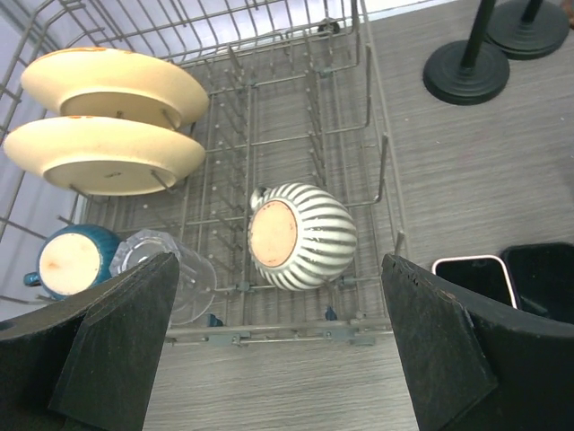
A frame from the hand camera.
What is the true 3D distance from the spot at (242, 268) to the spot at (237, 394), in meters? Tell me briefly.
They're about 0.140 m apart.

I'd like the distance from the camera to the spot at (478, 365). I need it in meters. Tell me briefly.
That's 0.078 m.

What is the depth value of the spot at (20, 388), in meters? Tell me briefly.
Its depth is about 0.060 m.

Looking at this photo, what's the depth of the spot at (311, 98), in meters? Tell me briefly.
The depth is 0.529 m.

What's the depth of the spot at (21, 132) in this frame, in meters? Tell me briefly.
I'd say 0.304 m.

